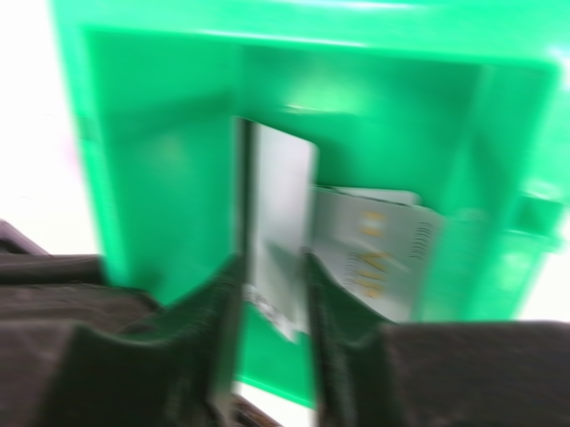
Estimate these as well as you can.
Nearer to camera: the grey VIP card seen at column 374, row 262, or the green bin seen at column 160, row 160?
green bin
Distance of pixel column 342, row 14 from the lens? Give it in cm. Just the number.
6.2
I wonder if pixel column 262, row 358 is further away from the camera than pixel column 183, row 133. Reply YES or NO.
YES
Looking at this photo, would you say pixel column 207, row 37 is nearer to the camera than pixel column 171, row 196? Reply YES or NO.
YES
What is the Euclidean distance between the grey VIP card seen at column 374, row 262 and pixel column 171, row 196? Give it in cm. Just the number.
9.4
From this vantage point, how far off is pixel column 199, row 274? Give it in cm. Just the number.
15.8
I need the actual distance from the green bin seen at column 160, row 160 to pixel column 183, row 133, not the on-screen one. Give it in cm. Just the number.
1.5
